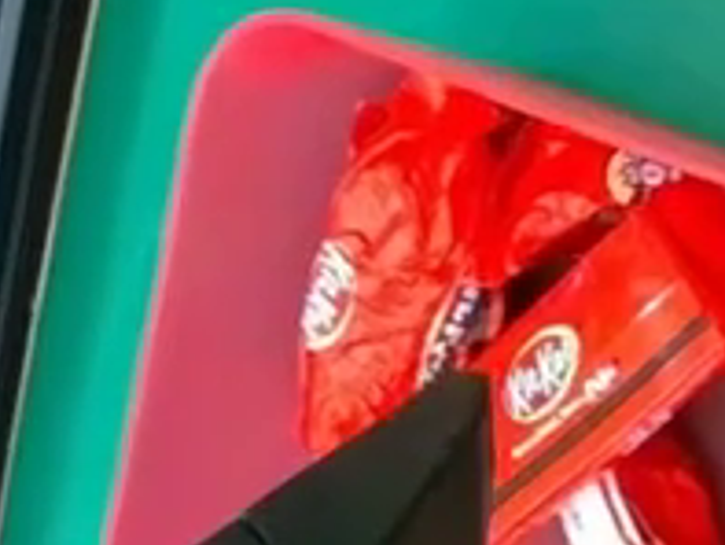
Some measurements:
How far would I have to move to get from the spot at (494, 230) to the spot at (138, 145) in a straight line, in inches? 4.7
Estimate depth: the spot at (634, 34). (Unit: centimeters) 22.6
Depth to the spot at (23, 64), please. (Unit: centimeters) 30.7
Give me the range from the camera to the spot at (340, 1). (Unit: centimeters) 26.5
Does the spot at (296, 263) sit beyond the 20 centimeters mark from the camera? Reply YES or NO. YES
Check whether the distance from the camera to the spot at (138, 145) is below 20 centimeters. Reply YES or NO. NO
